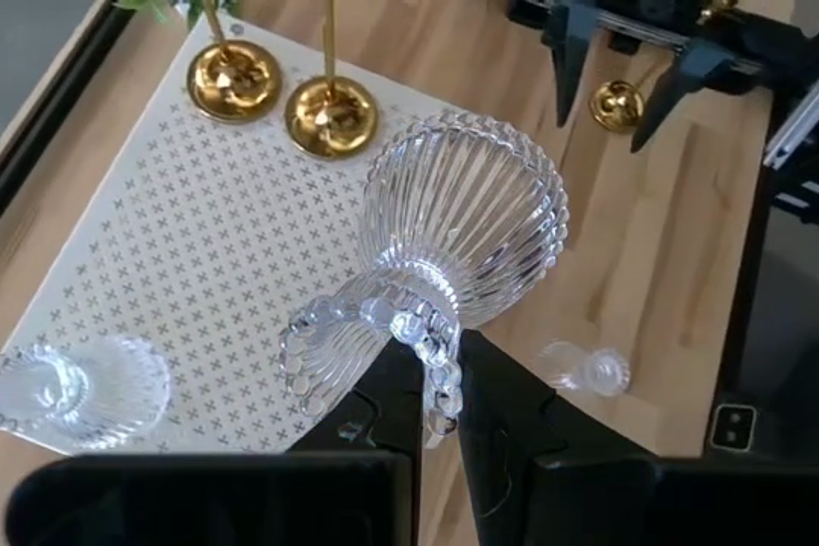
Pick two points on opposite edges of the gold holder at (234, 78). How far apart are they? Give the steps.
Actual size: about 5.9 cm
Opposite edges: (194, 102), (248, 43)
Size in pixels = sqrt((248 - 194)^2 + (102 - 43)^2) = 80 px
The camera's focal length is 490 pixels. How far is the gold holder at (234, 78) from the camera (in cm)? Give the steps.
Distance from the camera = focal length * actual size / size in pixels = 490 * 5.9 / 80 = 36.1 cm
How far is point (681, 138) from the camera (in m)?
0.573
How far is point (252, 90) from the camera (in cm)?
34.9
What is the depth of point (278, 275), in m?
0.327
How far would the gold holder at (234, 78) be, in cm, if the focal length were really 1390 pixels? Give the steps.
Distance from the camera = focal length * actual size / size in pixels = 1390 * 5.9 / 80 = 102.5 cm
